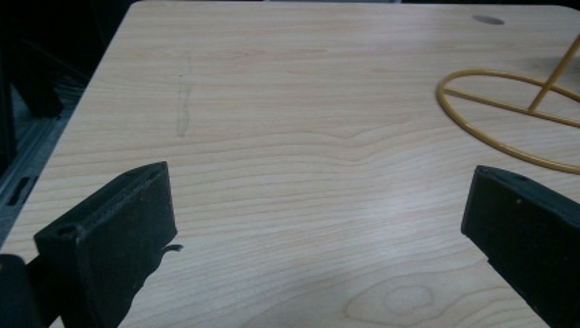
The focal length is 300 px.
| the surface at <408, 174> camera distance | 199 mm |
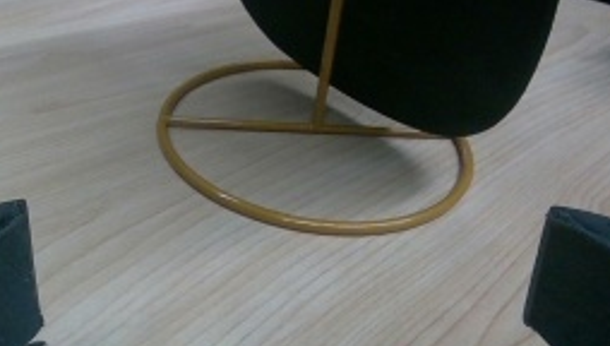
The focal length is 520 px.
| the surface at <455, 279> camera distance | 204 mm |
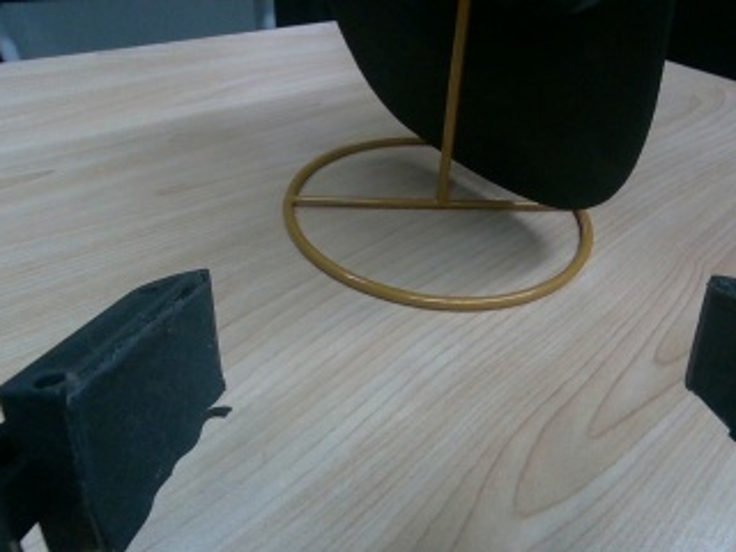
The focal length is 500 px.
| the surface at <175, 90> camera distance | 378 mm |
